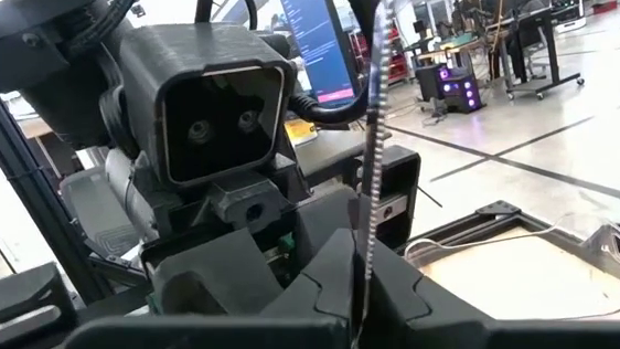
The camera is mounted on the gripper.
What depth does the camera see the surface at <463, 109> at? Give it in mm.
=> It's about 4986mm away.
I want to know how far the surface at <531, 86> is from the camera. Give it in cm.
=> 461.3cm or so.
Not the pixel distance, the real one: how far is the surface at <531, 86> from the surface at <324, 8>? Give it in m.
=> Around 4.834m.
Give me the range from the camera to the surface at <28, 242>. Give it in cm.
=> That's 389.3cm.
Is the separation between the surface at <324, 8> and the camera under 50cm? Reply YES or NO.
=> NO
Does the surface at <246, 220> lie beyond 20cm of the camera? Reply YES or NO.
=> NO
